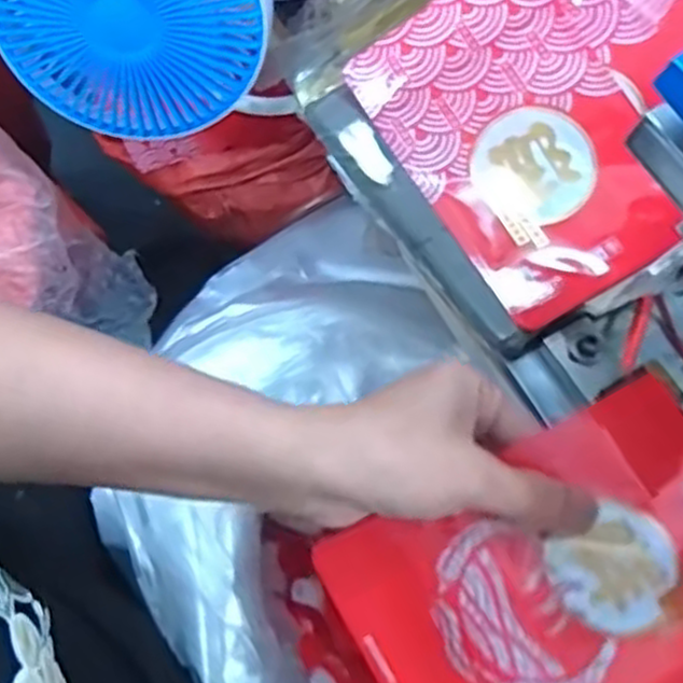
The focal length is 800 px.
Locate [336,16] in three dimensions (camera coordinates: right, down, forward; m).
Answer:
(-0.002, -0.192, 0.453)

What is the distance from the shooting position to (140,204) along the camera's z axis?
1.187 meters

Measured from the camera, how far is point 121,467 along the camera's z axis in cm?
34.2

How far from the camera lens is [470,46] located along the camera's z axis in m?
0.433

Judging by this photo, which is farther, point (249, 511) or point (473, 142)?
point (249, 511)

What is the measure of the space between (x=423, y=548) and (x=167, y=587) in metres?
0.180

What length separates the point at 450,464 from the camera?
13.38 inches

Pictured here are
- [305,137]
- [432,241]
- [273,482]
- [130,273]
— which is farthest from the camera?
[305,137]

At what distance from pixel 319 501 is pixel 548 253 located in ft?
0.594

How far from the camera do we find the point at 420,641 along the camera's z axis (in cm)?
38.8

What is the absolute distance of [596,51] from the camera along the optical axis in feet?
1.402

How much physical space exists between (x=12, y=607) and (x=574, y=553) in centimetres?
22.6

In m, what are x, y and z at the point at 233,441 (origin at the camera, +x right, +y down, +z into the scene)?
(-0.044, 0.037, 0.332)

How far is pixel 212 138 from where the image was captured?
0.685 metres

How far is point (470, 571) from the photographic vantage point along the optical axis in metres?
0.373

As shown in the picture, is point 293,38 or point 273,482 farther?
point 293,38

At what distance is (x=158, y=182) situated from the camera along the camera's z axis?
67.7 cm

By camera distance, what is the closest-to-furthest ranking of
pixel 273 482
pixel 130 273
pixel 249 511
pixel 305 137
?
pixel 273 482 → pixel 249 511 → pixel 130 273 → pixel 305 137

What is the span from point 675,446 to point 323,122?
0.231 meters

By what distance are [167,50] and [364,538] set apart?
27.6 centimetres

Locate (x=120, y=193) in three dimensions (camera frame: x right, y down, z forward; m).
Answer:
(-0.327, -0.218, 1.144)

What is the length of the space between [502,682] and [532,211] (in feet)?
0.709

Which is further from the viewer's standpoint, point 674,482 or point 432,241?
point 432,241
